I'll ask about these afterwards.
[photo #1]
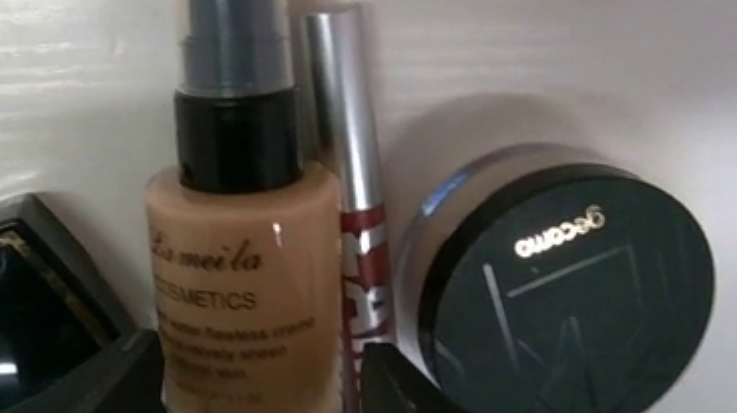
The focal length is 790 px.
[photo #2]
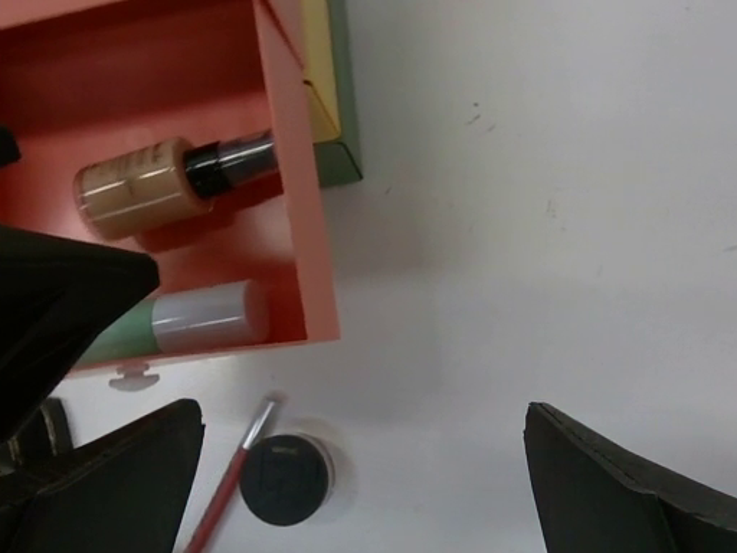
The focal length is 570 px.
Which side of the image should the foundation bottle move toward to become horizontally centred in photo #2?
Right
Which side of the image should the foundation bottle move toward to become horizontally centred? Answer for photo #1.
Right
